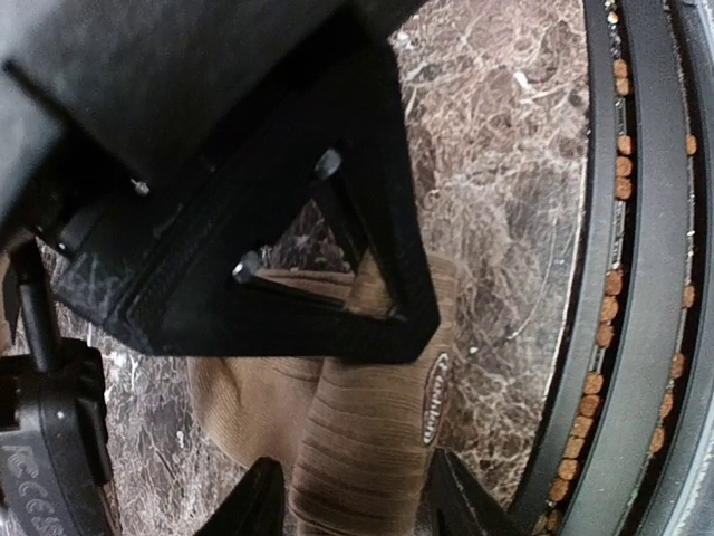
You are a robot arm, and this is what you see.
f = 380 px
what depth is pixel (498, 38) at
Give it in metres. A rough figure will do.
about 0.13 m

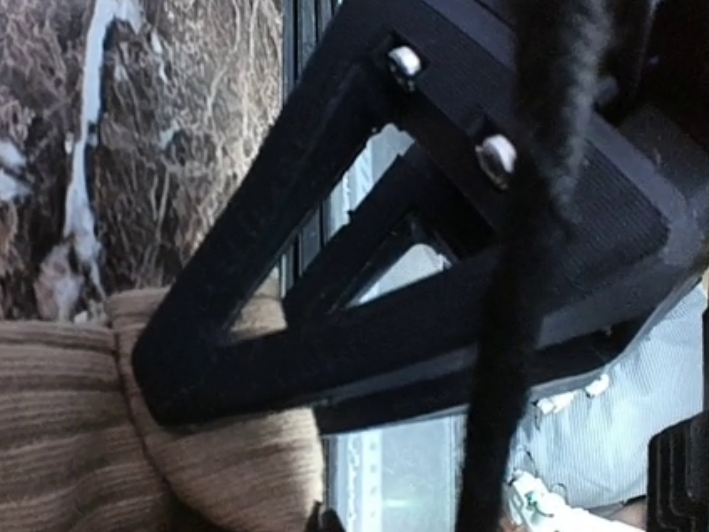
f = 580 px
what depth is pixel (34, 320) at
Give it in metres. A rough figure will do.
about 0.08 m

